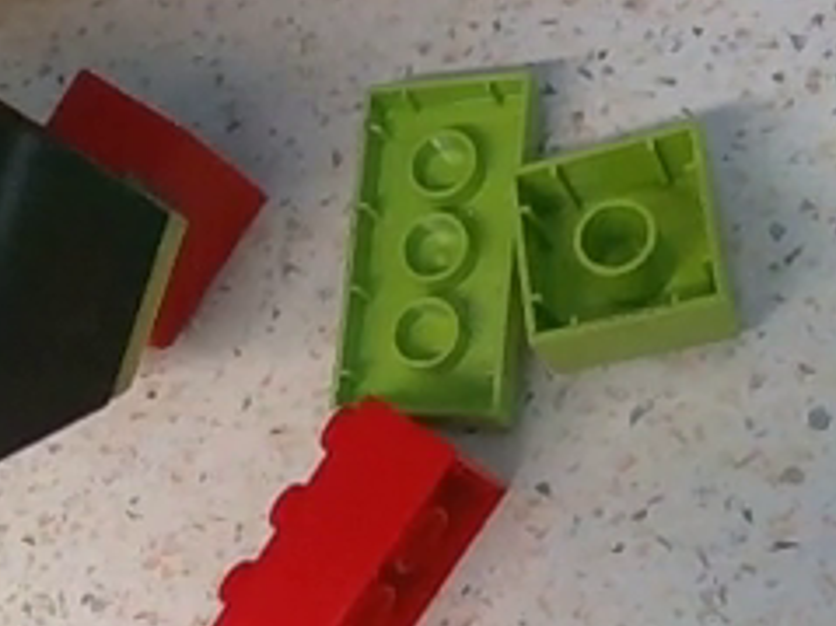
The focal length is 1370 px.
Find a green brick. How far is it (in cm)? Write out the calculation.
Position in the image: (428, 337)
Endpoints: (351, 242), (515, 250)
Apparent span = √((515 − 351)² + (250 − 242)²) = 164 px
Physical span ≈ 3.1 cm
Distance = focal length × physical span / apparent span = 1370 × 3.1 / 164 = 25.9 cm
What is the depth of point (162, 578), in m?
0.274
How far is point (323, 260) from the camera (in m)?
0.271
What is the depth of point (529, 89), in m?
0.243
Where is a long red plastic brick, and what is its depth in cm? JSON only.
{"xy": [365, 540], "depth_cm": 22.3}
